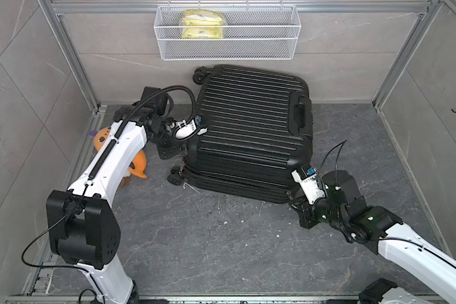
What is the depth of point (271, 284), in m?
0.80
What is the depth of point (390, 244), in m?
0.54
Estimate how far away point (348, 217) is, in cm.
62.0
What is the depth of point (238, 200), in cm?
96.1
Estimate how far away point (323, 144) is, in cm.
110.6
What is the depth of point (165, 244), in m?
0.87
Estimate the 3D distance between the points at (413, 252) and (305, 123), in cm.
45.1
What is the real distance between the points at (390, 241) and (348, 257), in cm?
36.2
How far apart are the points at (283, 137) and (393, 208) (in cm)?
44.5
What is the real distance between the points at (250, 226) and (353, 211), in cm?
36.2
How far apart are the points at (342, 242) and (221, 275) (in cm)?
36.8
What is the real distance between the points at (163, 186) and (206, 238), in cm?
22.8
